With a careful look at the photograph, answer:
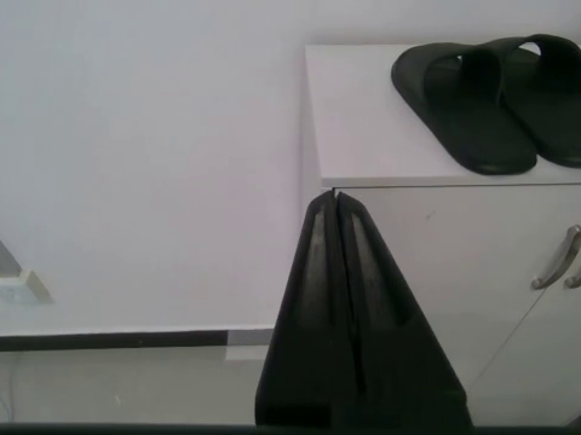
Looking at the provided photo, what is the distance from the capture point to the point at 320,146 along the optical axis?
0.336 m

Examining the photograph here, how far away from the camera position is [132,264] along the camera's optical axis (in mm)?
853

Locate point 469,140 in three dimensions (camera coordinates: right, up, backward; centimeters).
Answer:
(15.4, 6.6, -33.3)

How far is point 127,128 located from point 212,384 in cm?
70.1

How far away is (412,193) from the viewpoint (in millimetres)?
330

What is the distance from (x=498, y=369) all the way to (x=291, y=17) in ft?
2.026

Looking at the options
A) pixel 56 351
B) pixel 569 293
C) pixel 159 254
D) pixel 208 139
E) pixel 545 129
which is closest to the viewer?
pixel 545 129

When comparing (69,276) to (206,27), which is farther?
(69,276)

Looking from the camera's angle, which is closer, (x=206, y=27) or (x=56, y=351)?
(x=206, y=27)

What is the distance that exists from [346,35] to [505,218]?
0.344 metres

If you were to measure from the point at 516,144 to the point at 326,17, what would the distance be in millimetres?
329

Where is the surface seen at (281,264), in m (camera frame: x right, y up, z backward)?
(-0.020, -0.102, -0.856)

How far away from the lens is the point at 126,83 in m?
0.585

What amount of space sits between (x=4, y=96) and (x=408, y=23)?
59.8cm

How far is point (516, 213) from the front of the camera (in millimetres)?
357

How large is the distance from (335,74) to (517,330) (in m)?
0.415

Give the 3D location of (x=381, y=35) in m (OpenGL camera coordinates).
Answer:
(0.130, 0.260, -0.556)

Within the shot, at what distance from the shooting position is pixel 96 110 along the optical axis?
61.0 cm

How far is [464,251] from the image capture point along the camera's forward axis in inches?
15.39

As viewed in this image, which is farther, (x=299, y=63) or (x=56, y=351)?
(x=56, y=351)

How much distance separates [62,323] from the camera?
3.275ft

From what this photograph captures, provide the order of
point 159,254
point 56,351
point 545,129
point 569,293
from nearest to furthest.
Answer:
1. point 545,129
2. point 569,293
3. point 159,254
4. point 56,351

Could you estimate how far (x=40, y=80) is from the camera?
1.890 feet
